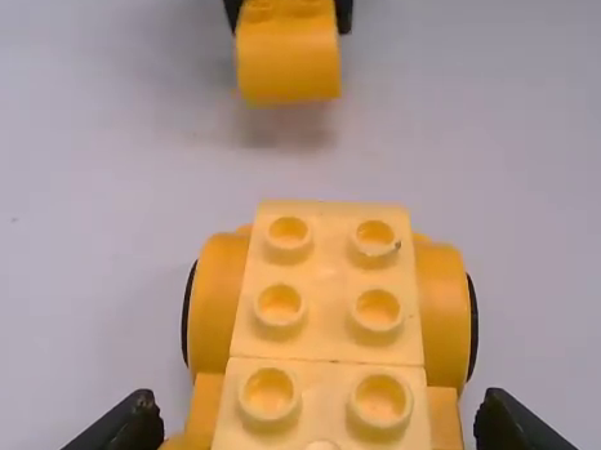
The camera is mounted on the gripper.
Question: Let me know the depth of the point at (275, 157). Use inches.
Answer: About 7.0 inches

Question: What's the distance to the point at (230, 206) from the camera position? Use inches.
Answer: About 6.3 inches

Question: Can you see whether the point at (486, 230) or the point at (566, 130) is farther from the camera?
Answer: The point at (566, 130)

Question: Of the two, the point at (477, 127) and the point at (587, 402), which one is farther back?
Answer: The point at (477, 127)

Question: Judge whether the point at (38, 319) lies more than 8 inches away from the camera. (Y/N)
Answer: N

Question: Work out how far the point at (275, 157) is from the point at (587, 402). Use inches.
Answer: About 4.6 inches

